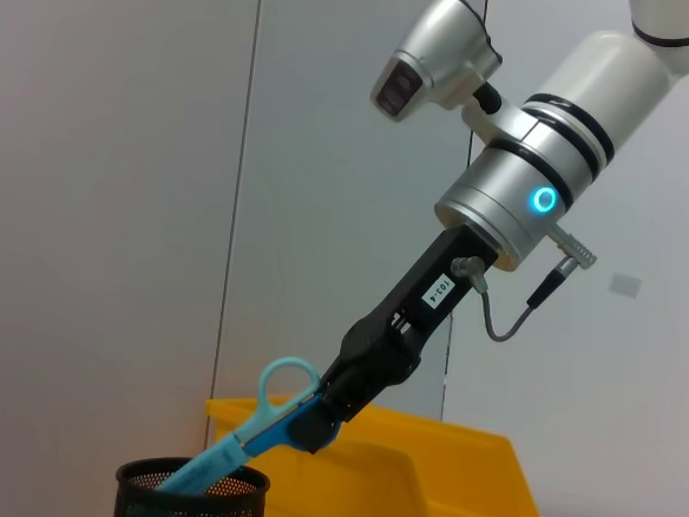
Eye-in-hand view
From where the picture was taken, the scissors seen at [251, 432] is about 15 inches away.
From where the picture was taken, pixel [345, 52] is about 27 inches away.
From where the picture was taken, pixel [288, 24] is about 25 inches away.
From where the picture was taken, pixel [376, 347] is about 15 inches away.
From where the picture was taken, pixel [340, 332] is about 28 inches away.
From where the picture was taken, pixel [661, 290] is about 31 inches away.
